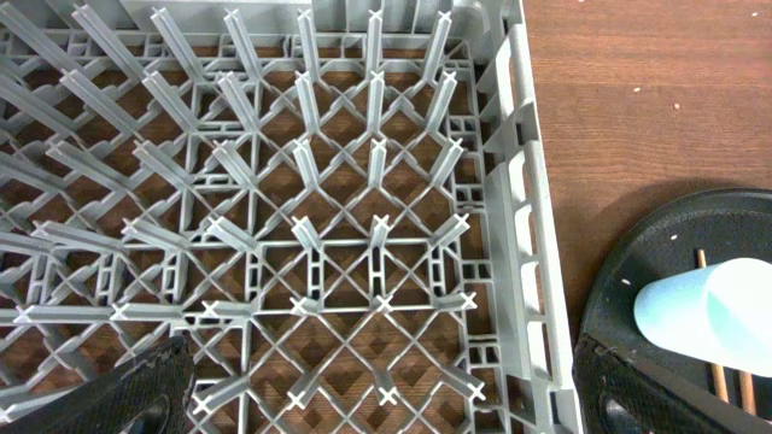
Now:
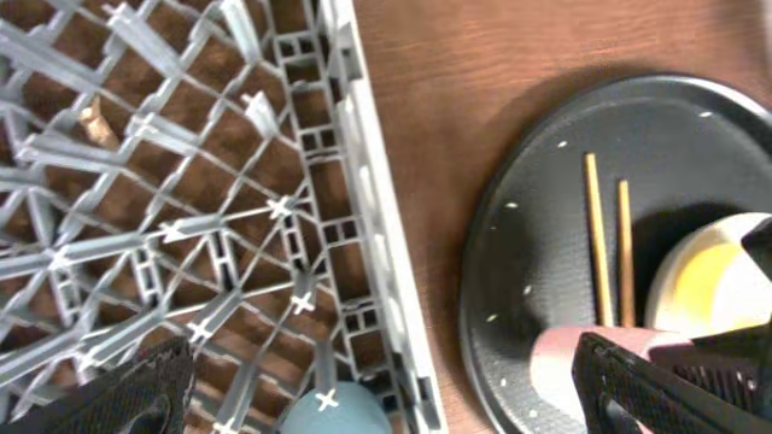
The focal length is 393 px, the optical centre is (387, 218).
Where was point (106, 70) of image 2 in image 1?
[325, 120]
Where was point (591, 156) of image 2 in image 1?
[702, 252]
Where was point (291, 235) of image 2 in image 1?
[435, 265]
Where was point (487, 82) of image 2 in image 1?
[607, 176]
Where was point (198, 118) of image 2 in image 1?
hidden
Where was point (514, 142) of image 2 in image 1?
[628, 228]
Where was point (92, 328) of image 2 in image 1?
[260, 308]
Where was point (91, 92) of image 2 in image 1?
[313, 131]
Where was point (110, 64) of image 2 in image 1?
[328, 117]
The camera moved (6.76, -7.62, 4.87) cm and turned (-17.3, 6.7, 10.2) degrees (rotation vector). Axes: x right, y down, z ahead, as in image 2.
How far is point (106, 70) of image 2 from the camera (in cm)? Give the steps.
Same point in image 1: (325, 120)
Lens distortion: small
Without the rotation = (325, 120) rotated by (17.3, -6.7, -10.2) degrees = (234, -6)
Parallax in x = 234 - 106 = 128 px
Pixels from centre = 234 - 387 = -153 px
Depth = (focal length × move right - pixels from centre × move ahead) / parallax = (393 × 6.76 - (-153) × 4.87) / 128 = (2656.68 - (-745.11)) / 128 = 3401.79 / 128 = 26.6 cm
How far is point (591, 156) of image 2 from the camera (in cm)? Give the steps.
Same point in image 1: (702, 252)
Lens distortion: small
Without the rotation = (702, 252) rotated by (17.3, -6.7, -10.2) degrees = (634, 84)
Parallax in y = 84 - 156 = -72 px
Pixels from centre = 84 - 218 = -134 px
Depth = (focal length × move down - pixels from centre × move ahead) / parallax = (393 × (-7.62) - (-134) × 4.87) / (-72) = (-2994.66 - (-652.58)) / (-72) = -2342.08 / (-72) = 32.5 cm
